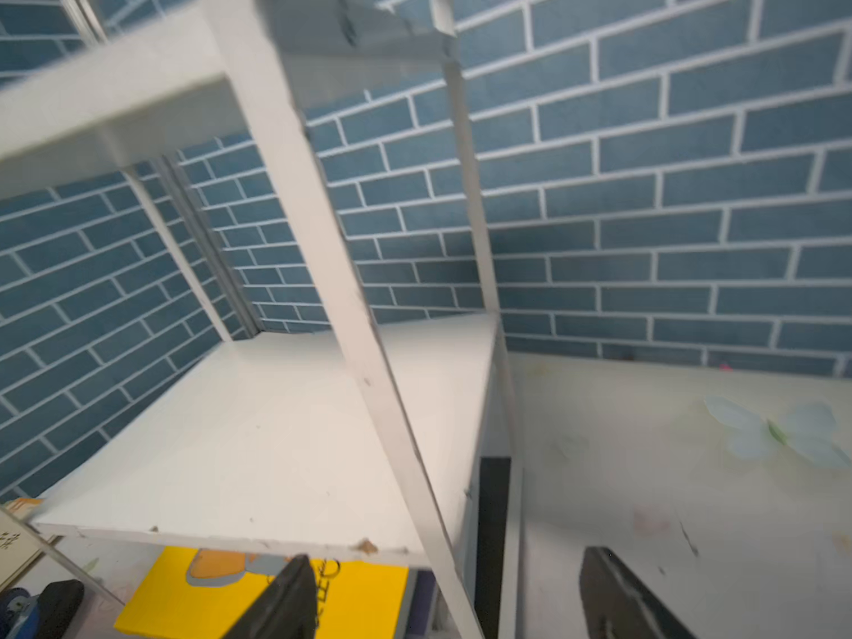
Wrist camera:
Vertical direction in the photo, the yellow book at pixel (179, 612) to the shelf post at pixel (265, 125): up.
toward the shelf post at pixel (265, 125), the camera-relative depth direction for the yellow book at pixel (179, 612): closer
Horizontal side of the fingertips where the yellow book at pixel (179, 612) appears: left
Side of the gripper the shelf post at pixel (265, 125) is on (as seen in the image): left
